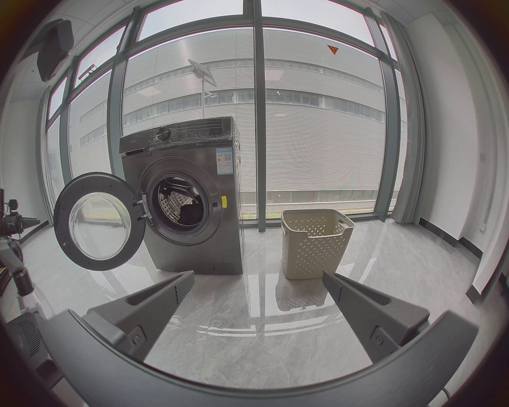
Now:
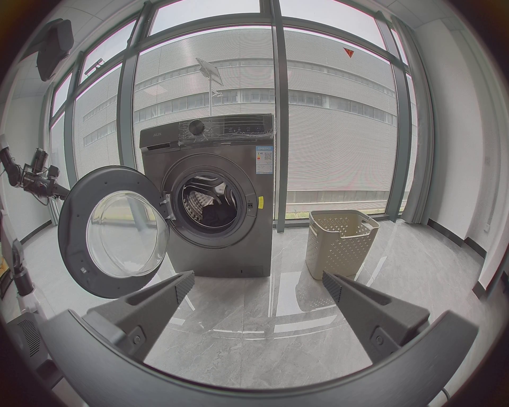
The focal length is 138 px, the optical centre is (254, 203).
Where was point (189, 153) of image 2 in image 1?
[159, 157]
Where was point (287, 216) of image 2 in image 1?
[269, 216]
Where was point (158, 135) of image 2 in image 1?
[133, 142]
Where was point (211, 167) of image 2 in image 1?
[178, 169]
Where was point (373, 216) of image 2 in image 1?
[361, 216]
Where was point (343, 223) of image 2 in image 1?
[319, 222]
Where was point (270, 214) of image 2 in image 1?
[234, 213]
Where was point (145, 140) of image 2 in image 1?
[123, 146]
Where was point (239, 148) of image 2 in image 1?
[201, 150]
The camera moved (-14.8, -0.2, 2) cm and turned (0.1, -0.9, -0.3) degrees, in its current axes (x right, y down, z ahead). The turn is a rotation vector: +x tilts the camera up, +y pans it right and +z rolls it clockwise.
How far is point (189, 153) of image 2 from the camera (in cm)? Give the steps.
In image 1: (159, 157)
Lens distortion: too large to triangulate
Estimated depth ≈ 49.4 cm
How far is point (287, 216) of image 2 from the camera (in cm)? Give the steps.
In image 1: (269, 216)
Lens distortion: small
Without the rotation = (269, 216) rotated by (-0.1, 0.9, 0.3) degrees = (271, 216)
Shift in x = 271 − 287 = -16 px
Pixels from centre = 271 − 254 = 17 px
Depth = (focal length × move right − pixels from centre × move ahead) ÷ shift = (138 × (-14.8) − 17 × 2) ÷ (-16) = (-2042.4 − 34) ÷ (-16) = -2076.4 ÷ (-16) = 129.8 cm
